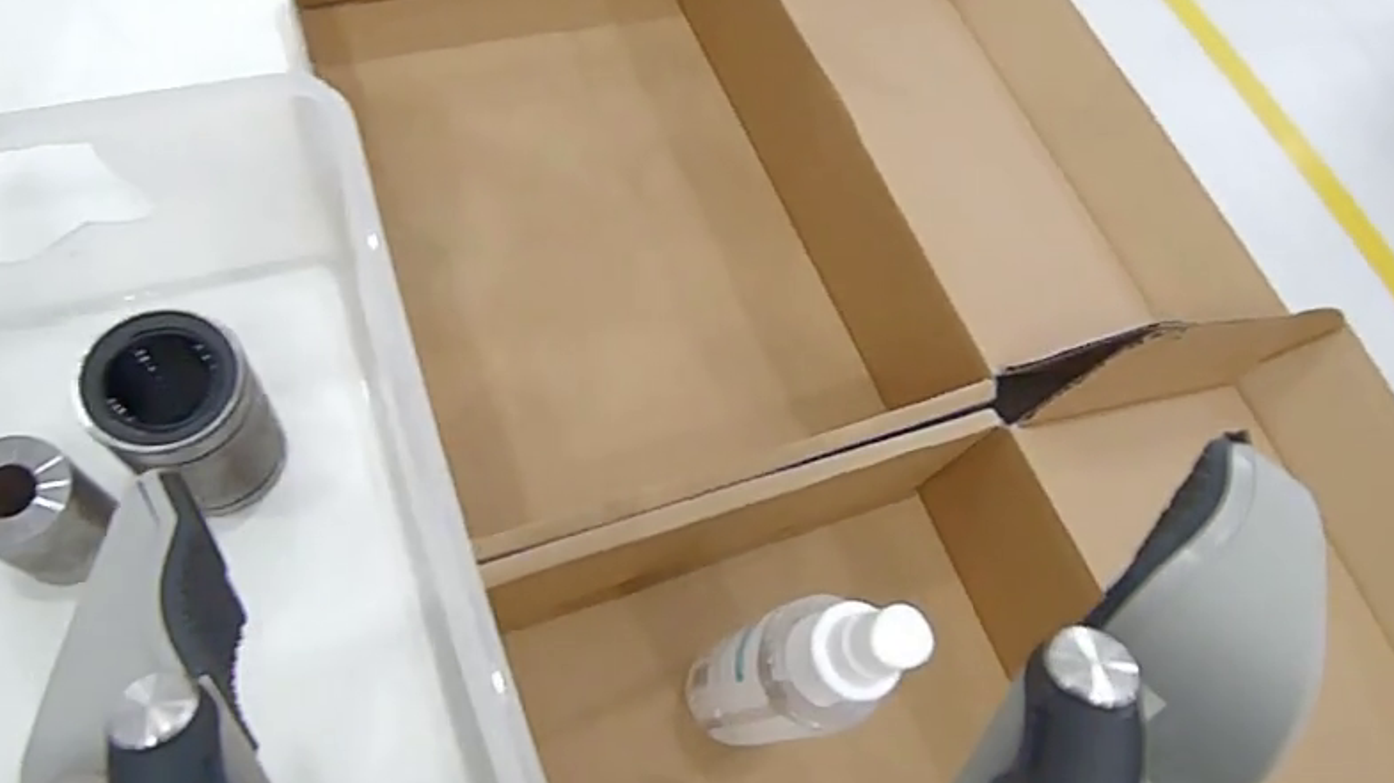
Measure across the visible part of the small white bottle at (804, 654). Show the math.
Physical size ≈ 3.8 cm
Edges: (788, 604), (831, 733)
Size in pixels = √((831 − 788)² + (733 − 604)²) = 136 px
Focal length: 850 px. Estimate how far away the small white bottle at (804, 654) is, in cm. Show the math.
Distance = focal length × physical size ÷ size in pixels = 850 × 3.8 ÷ 136 = 23.8 cm
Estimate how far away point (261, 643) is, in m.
0.303
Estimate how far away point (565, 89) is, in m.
0.428
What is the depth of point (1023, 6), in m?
0.524
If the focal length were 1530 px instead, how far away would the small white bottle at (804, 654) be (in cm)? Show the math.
Distance = focal length × physical size ÷ size in pixels = 1530 × 3.8 ÷ 136 = 42.8 cm
